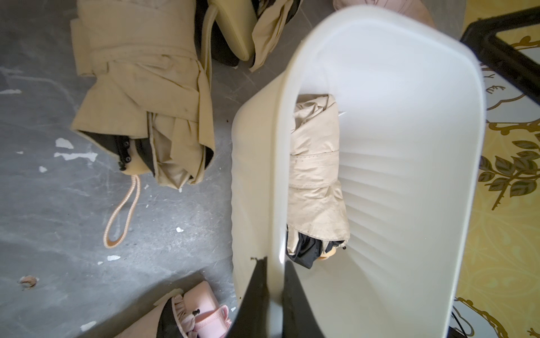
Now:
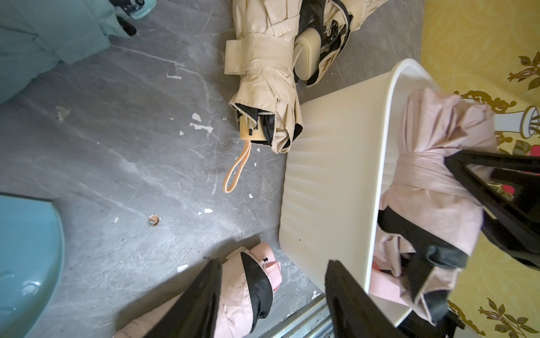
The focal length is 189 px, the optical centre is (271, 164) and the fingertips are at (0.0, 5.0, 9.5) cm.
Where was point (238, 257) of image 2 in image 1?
[157, 312]
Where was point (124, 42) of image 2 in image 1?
out of view
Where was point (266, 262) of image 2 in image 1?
[198, 314]
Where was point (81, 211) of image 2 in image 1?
out of view
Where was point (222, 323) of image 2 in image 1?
out of view
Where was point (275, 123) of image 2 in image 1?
[154, 151]
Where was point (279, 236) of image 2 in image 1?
[233, 268]
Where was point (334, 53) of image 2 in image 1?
[278, 10]
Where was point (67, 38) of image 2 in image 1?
out of view
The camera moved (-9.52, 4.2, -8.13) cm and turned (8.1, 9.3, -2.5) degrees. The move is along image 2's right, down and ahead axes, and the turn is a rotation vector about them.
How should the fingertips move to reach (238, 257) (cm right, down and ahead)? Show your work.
Match in image 1: (157, 312)
Lens distortion: small
With the camera's turn undone = (157, 312) rotated by (-8.1, -9.3, 2.5) degrees = (78, 380)
Disparity in x = 78 - 238 = -160 px
Pixels from centre = 78 - 271 = -193 px
Depth = (focal length × move right - pixels from centre × move ahead) / disparity = (189 × (-9.52) - (-193) × (-8.13)) / (-160) = (-1799.28 - 1569.09) / (-160) = -3368.37 / (-160) = 21.1 cm
Right of the camera ≈ -3.7 cm
Down from the camera ≈ 9.8 cm
Offset = (right, down, depth) - fingertips = (-3.7, 9.8, 21.1) - (0.0, 5.0, 9.5) = (-3.7, 4.8, 11.6) cm
Between the fingers? no
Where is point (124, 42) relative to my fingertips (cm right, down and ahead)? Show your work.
Match in image 1: out of view, so can't triangulate
Depth ≈ 15.6 cm
Right of the camera ≈ -12.2 cm
Down from the camera ≈ -9.4 cm
Offset = (right, down, depth) - fingertips = (-12.2, -9.4, 15.6) - (0.0, 5.0, 9.5) = (-12.2, -14.4, 6.1) cm
Between the fingers? no
